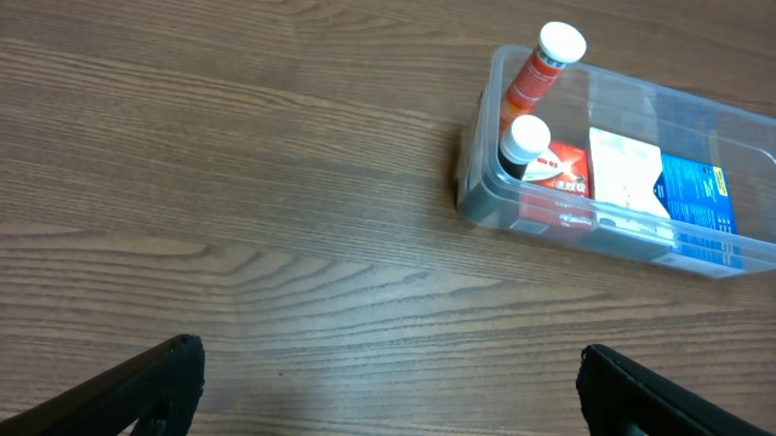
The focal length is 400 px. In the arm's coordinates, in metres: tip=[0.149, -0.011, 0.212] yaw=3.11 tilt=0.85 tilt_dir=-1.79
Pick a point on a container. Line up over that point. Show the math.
Container: at (701, 131)
Going straight down, the gripper lands at: (326, 366)
Error right in the image ≈ 0.333 m
Error up in the image ≈ 0.212 m
Image right, in the arm's axes = (cos(yaw), sin(yaw)) = (cos(3.11), sin(3.11)) = (-1.000, 0.032)
Image up, in the arm's axes = (-sin(yaw), cos(yaw)) = (-0.032, -1.000)
Move = error right × image right + error up × image up = 0.333 × (-1.000, 0.032) + 0.212 × (-0.032, -1.000) = (-0.340, -0.201) m
Target = tip + move = (0.149, -0.011) + (-0.340, -0.201) = (-0.191, -0.212) m
Length of the move = √((-0.340)² + (-0.201)²) = 0.395 m
Lined up before moving (within 0.02 m)? 0.395 ≥ 0.02, so no
